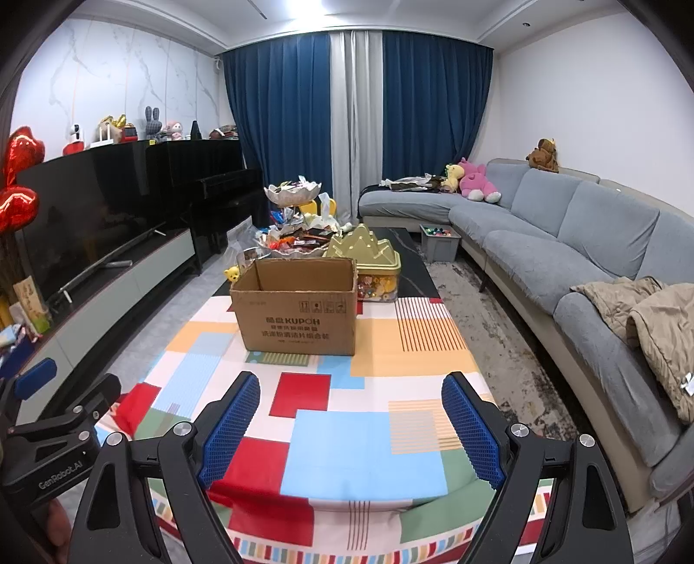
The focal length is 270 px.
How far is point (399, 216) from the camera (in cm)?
208.6
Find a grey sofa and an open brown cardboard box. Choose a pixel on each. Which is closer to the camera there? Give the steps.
Grey sofa: pixel (564, 260), depth: about 92.3 cm
Open brown cardboard box: pixel (299, 308), depth: about 47.3 cm
Comparison: 47.3 < 92.3
Closer: open brown cardboard box
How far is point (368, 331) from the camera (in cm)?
59.9
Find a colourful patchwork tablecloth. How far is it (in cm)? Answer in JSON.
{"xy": [360, 417], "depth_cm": 40.1}
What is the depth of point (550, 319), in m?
0.820
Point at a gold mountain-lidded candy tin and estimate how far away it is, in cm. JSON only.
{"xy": [369, 265], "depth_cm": 65.7}
